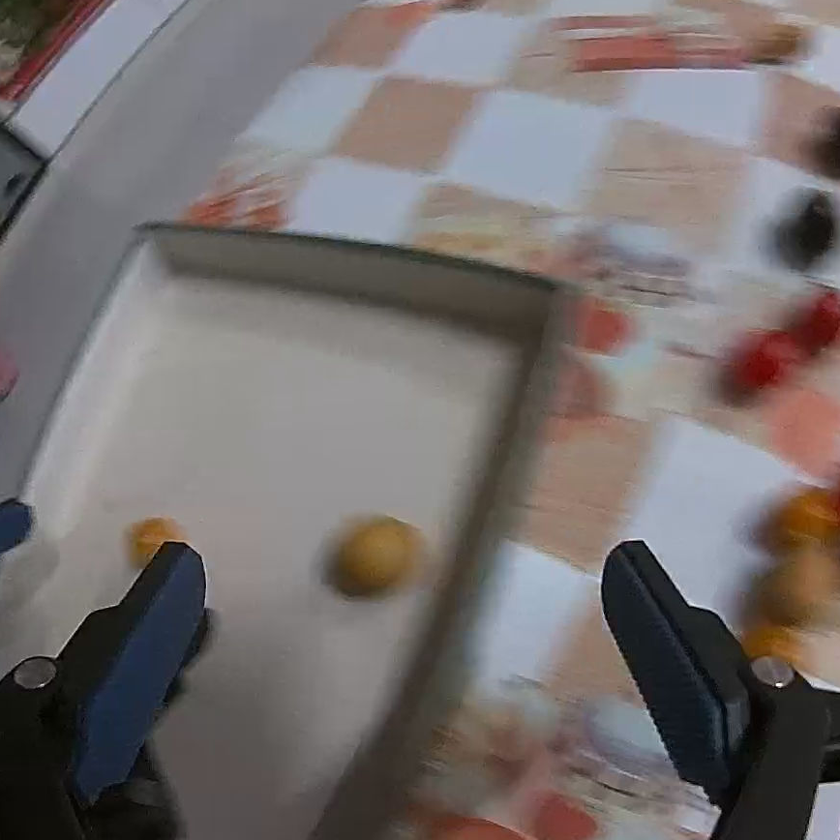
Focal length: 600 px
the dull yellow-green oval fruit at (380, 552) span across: 2.9 centimetres
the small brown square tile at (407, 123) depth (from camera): 27.9 centimetres
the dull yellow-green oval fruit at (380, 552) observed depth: 18.7 centimetres
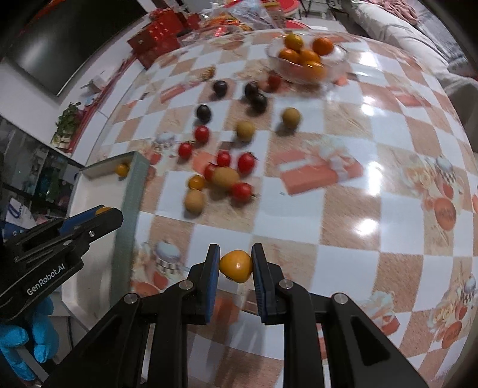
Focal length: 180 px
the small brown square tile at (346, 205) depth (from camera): 16.0 centimetres
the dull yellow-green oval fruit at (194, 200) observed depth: 19.2 centimetres
